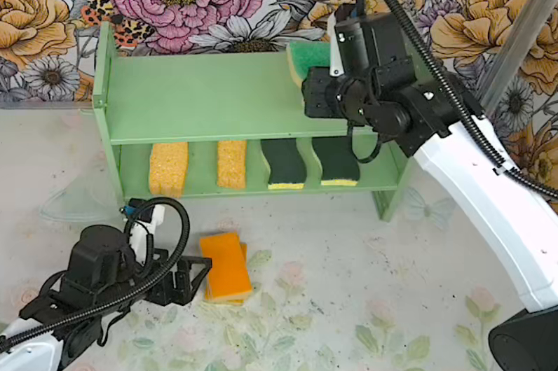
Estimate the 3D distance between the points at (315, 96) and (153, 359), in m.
0.501
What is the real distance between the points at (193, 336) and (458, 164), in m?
0.557
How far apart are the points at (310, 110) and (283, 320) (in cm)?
40.6
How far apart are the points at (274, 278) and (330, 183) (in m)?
0.200
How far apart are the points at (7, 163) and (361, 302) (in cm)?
77.3
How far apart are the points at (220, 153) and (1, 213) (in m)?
0.463
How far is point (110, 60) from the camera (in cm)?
93.3
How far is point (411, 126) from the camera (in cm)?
52.8
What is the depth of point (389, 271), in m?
0.971
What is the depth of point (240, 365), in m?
0.862
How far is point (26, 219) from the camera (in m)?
1.048
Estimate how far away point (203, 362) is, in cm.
86.6
